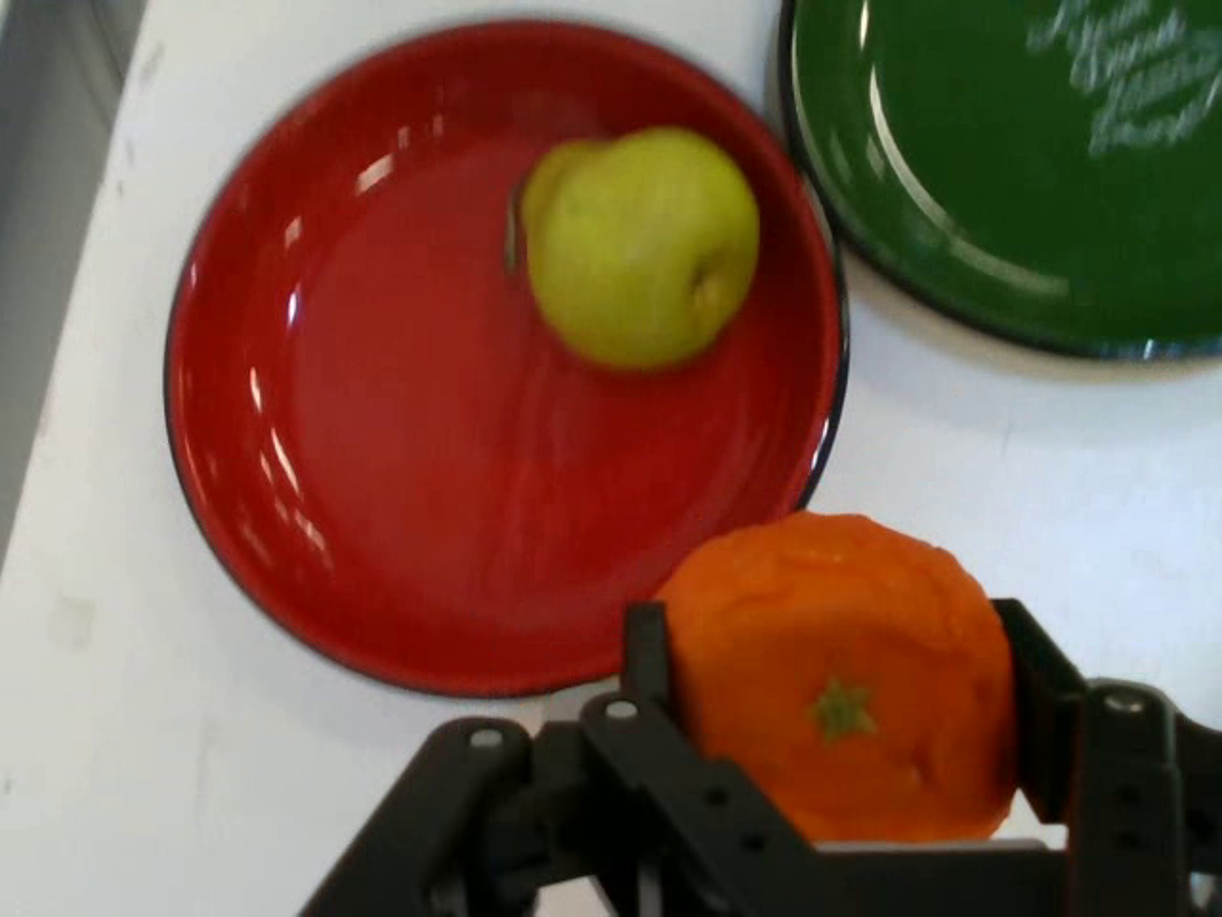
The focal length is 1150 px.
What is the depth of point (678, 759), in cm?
11.9
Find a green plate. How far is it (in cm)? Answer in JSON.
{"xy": [955, 190], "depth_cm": 40.7}
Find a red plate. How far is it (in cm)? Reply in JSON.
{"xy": [382, 480], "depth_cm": 43.7}
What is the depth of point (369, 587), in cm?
42.6
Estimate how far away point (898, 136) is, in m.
0.412
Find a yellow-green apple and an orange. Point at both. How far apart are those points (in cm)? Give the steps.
Yellow-green apple: at (640, 245), depth: about 36.1 cm
Orange: at (839, 679), depth: about 15.3 cm
Gap across the image: about 9.8 cm
Depth gap = 36.1 - 15.3 = 20.8 cm
Straight-line distance = sqrt(gap across the image^2 + depth gap^2) = sqrt(9.8^2 + 20.8^2) = 23.0 cm
